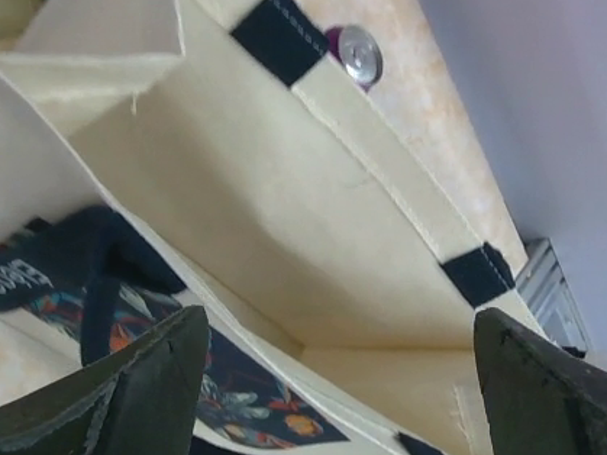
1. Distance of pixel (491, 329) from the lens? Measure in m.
Estimated at 0.129m.
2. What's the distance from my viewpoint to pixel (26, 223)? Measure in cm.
Somewhere near 26.1cm.
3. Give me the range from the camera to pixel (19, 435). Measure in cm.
Estimated at 7.1cm.
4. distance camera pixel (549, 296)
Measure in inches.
33.4in, roughly.
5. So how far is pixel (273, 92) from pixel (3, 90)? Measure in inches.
Straight line: 5.2in.
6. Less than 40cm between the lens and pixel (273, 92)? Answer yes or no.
yes
